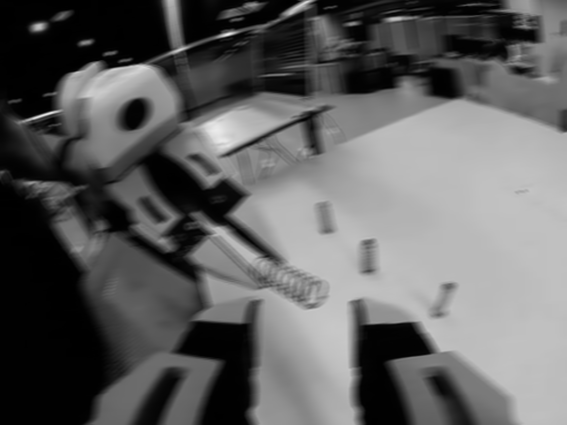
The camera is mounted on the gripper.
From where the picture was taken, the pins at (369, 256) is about 29.0 cm away.
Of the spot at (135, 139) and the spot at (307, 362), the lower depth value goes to the spot at (135, 139).
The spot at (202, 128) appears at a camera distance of 69.7 cm.
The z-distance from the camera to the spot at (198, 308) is 33.3 cm.
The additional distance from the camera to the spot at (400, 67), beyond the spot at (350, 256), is 387.9 cm.
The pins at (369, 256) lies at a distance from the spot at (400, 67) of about 565.7 cm.
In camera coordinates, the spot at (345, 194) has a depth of 47.7 cm.
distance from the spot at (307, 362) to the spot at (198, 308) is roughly 18.2 cm
